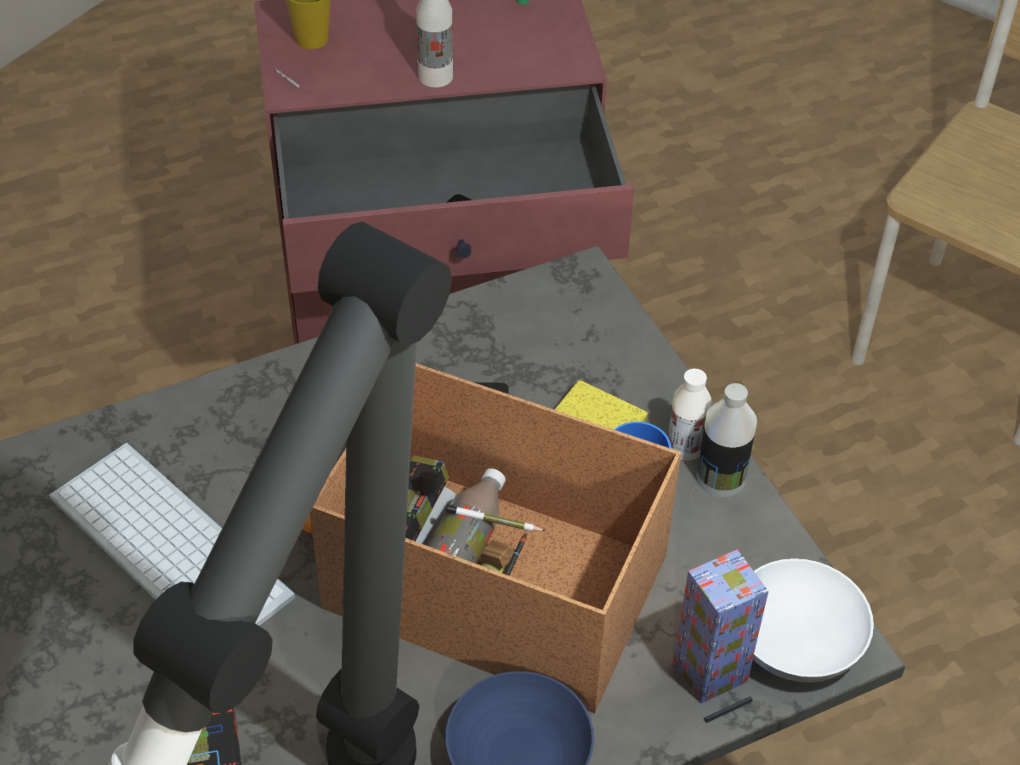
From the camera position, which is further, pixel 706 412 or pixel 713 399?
pixel 713 399

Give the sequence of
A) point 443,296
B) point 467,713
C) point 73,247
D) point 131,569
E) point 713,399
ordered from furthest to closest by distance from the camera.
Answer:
point 73,247
point 713,399
point 131,569
point 467,713
point 443,296

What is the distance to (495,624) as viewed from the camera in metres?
1.97

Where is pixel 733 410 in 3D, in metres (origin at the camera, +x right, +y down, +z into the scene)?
(0.293, 0.037, 2.142)

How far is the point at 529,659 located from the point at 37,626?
638 mm

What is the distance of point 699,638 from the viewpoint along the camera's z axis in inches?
77.37

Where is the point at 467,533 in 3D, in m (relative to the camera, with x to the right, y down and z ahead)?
(-0.054, 0.191, 2.069)

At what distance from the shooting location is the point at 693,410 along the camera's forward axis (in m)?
2.21

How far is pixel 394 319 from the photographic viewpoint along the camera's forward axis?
1420 millimetres

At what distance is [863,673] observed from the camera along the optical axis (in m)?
2.07

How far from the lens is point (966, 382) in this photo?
3.51m

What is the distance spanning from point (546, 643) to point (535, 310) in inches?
26.53

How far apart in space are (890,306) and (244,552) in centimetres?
251.7

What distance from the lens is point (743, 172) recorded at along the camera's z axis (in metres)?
3.95

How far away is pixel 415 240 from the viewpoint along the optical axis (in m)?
2.67

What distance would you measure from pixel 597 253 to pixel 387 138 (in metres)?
0.55

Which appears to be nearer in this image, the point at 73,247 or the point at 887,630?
the point at 887,630
